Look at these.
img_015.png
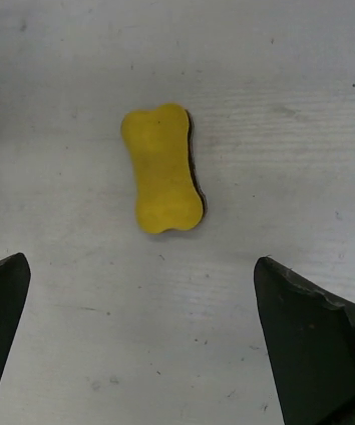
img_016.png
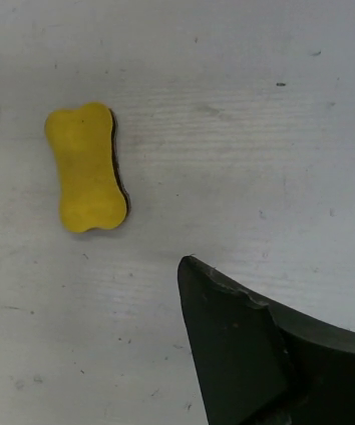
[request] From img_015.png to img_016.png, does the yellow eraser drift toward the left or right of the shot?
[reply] Left.
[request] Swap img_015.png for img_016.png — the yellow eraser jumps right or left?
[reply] Left.
